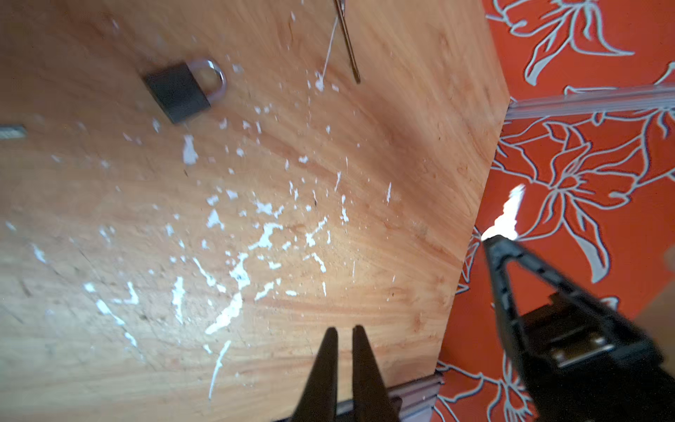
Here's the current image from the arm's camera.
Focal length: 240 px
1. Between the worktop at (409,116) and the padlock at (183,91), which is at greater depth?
The worktop
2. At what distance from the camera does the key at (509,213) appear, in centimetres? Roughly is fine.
64 cm
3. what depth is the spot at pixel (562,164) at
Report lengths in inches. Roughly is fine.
24 in
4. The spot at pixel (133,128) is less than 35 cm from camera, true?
Yep
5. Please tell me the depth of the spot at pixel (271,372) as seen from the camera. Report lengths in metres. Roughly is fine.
0.26 m
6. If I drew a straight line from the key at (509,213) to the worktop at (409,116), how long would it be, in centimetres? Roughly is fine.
47 cm
